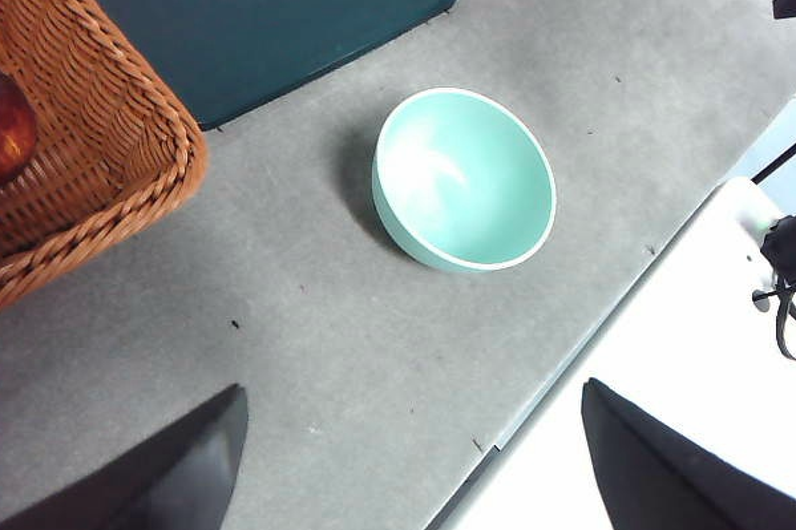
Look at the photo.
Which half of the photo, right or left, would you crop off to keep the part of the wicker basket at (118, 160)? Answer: right
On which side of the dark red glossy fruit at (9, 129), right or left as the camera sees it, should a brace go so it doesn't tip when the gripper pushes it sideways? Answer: left
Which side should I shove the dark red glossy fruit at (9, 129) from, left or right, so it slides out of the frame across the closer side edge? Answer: right
